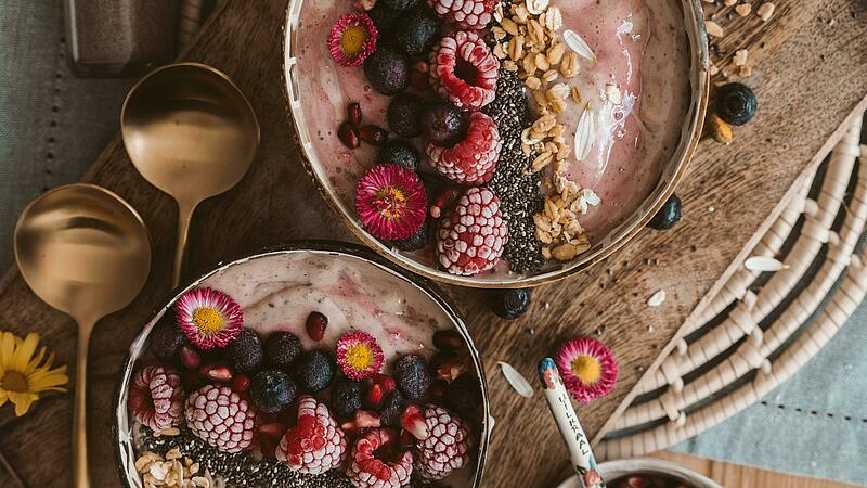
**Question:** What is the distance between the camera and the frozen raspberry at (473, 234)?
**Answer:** about 14.8in

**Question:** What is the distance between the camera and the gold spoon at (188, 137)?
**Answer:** about 16.6in

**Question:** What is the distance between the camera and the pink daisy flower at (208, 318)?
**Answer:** about 15.5in

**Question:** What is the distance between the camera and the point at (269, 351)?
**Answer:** about 15.7in

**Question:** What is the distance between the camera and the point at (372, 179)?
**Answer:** about 15.0in

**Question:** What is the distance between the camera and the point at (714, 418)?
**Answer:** about 18.1in

